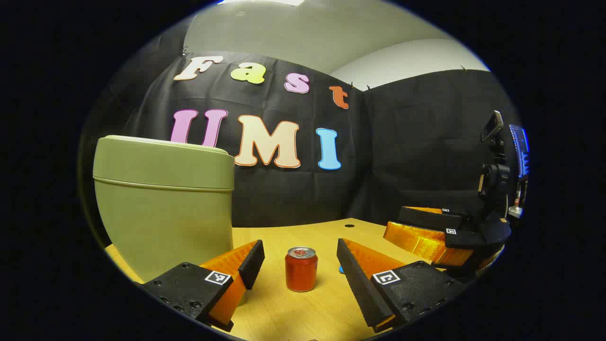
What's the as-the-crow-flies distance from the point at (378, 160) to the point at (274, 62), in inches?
Roughly 43.6 in.
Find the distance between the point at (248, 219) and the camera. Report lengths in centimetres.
It's 66.8 cm away.
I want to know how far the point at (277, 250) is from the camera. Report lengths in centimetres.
About 42.2 cm from the camera.
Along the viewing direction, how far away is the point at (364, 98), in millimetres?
Its depth is about 1172 mm.
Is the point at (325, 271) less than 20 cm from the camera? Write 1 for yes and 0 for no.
0
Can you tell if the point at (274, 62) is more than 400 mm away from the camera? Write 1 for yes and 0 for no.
1
